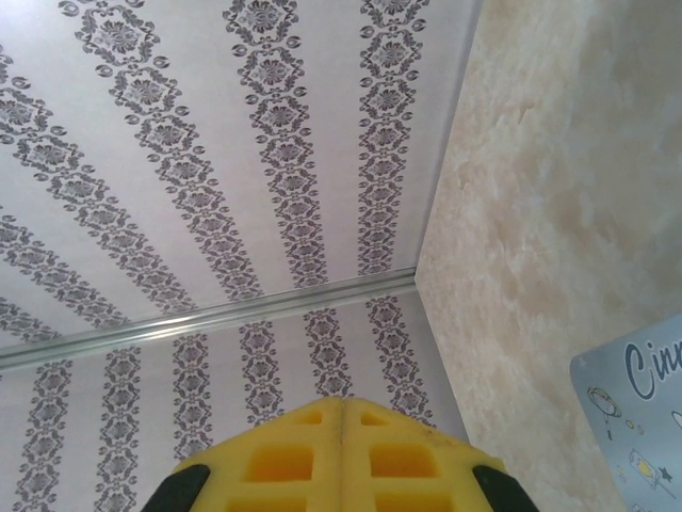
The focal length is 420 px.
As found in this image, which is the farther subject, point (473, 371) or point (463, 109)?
point (473, 371)

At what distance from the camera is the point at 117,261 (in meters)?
0.677

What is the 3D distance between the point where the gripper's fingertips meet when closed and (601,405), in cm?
17.6

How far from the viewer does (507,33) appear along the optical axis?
35.5 centimetres

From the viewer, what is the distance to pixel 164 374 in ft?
2.701

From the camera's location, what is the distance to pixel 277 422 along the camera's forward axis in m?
0.078

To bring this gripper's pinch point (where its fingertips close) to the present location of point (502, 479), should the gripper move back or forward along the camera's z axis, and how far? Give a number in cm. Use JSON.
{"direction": "back", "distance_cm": 3.3}

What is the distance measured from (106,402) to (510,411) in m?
0.726

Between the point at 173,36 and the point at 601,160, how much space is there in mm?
385

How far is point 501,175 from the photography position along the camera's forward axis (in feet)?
1.360

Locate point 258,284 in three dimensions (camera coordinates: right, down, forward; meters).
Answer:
(-0.163, 0.047, 0.829)

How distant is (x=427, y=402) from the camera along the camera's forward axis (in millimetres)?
781

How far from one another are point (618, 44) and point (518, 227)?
7.23 inches

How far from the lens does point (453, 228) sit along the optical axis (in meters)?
0.574

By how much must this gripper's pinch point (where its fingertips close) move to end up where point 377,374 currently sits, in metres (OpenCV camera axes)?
(0.070, 0.187, 0.721)

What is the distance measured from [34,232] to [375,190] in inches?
19.43

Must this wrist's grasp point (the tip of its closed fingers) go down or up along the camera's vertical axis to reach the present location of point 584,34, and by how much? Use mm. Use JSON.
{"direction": "up", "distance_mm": 183}

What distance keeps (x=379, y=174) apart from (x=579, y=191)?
1.154 feet

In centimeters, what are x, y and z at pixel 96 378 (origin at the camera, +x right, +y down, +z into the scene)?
(-48.4, 23.3, 82.2)

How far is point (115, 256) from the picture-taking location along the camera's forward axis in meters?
0.663

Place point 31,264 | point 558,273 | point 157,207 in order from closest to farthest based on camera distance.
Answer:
1. point 558,273
2. point 157,207
3. point 31,264

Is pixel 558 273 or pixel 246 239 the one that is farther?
pixel 246 239

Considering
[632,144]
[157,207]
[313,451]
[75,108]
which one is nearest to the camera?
[313,451]

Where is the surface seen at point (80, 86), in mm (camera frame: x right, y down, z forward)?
(-264, -175, 419)

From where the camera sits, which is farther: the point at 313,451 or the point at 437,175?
the point at 437,175

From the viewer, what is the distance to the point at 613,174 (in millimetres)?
269

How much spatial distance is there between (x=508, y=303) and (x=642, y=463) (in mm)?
275
